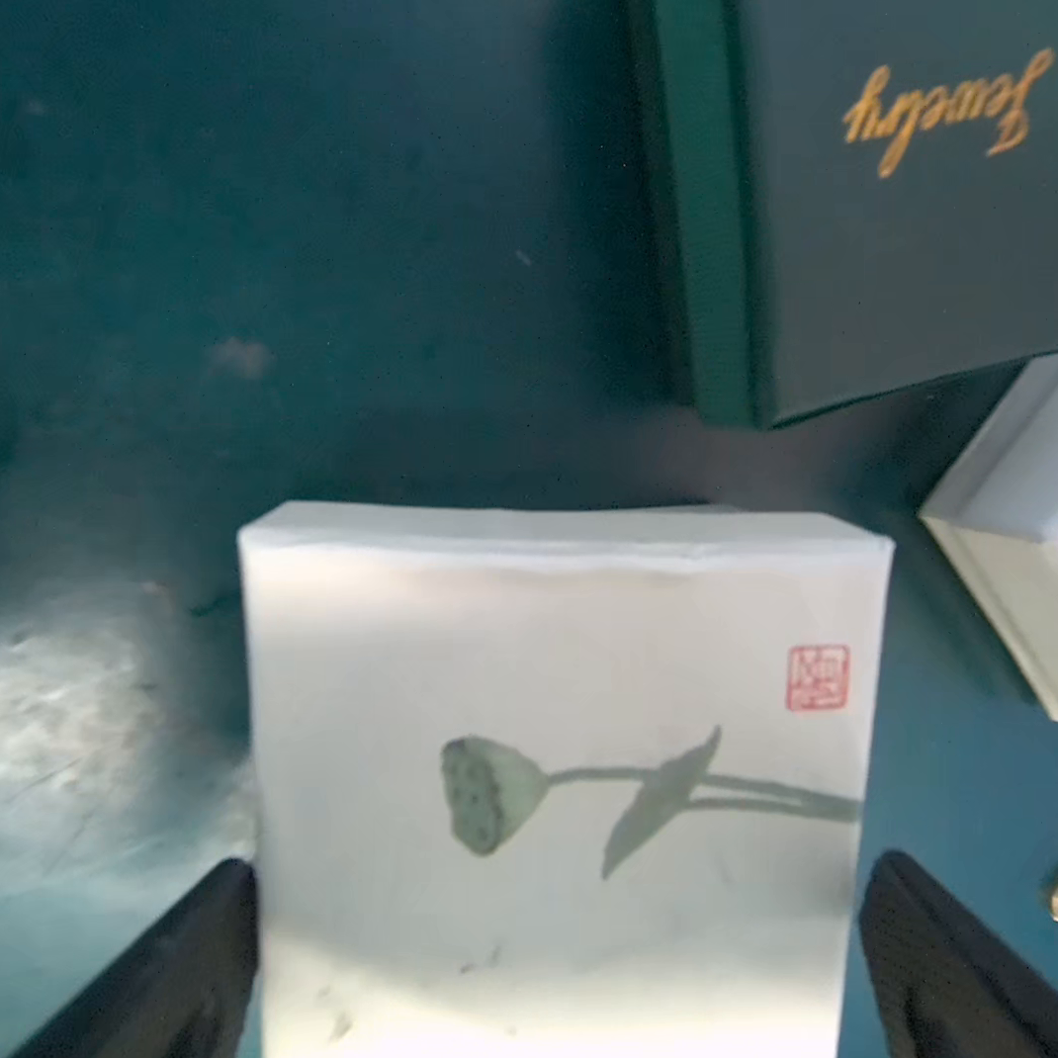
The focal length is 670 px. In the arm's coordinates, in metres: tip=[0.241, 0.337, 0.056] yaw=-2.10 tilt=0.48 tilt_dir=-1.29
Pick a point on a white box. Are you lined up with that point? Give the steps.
White box: at (564, 708)
Spot straight below the gripper: (548, 916)
Offset right in the picture: about 0.002 m
Offset up in the picture: about 0.028 m
Picture right, in the arm's axes = (cos(yaw), sin(yaw)) = (cos(-2.10), sin(-2.10)) = (-0.505, -0.863)
Picture up, in the arm's axes = (-sin(yaw), cos(yaw)) = (0.863, -0.505)
Move = offset right * picture right + offset up * picture up = 0.002 * (-0.505, -0.863) + 0.028 * (0.863, -0.505) = (0.023, -0.016) m
Target = tip + move = (0.241, 0.337) + (0.023, -0.016) = (0.264, 0.321) m
Length of the move = sqrt(0.023^2 + (-0.016)^2) = 0.028 m
Lined up (within 0.02 m)? 0.028 >= 0.02, so no
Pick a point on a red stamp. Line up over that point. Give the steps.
Red stamp: at (821, 662)
Spot straight below the gripper: (548, 916)
Offset right in the picture: about 0.037 m
Offset up in the picture: about 0.033 m
Picture right, in the arm's axes = (cos(yaw), sin(yaw)) = (cos(-2.10), sin(-2.10)) = (-0.505, -0.863)
Picture up, in the arm's axes = (-sin(yaw), cos(yaw)) = (0.863, -0.505)
Move = offset right * picture right + offset up * picture up = 0.037 * (-0.505, -0.863) + 0.033 * (0.863, -0.505) = (0.010, -0.049) m
Target = tip + move = (0.241, 0.337) + (0.010, -0.049) = (0.251, 0.288) m
Length of the move = sqrt(0.010^2 + (-0.049)^2) = 0.050 m
Already lined up (within 0.02 m)? 0.050 >= 0.02, so no
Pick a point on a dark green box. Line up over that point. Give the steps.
Dark green box: at (880, 115)
Spot straight below the gripper: (548, 916)
Offset right in the picture: about 0.059 m
Offset up in the picture: about 0.112 m
Picture right, in the arm's axes = (cos(yaw), sin(yaw)) = (cos(-2.10), sin(-2.10)) = (-0.505, -0.863)
Picture up, in the arm's axes = (-sin(yaw), cos(yaw)) = (0.863, -0.505)
Move = offset right * picture right + offset up * picture up = 0.059 * (-0.505, -0.863) + 0.112 * (0.863, -0.505) = (0.067, -0.107) m
Target = tip + move = (0.241, 0.337) + (0.067, -0.107) = (0.308, 0.230) m
Length of the move = sqrt(0.067^2 + (-0.107)^2) = 0.126 m
Already lined up (within 0.02 m)? 0.126 >= 0.02, so no
